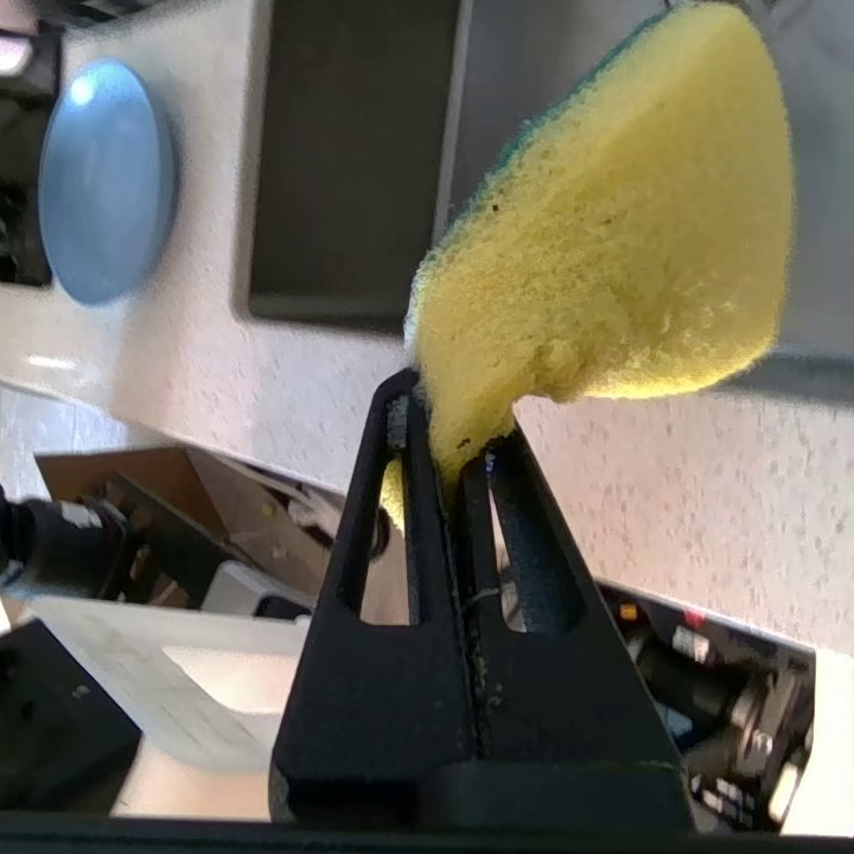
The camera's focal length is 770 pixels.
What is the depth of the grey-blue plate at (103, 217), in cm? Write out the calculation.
Actual size ≈ 19.7 cm
Edges: (92, 306), (123, 62)
Apparent size = sqrt((123 - 92)^2 + (306 - 62)^2) = 246 px
Distance = focal length * actual size / apparent size = 770 * 19.7 / 246 = 61.7 cm
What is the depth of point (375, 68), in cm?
63.2
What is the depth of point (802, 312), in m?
0.492
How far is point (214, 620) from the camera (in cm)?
43.7
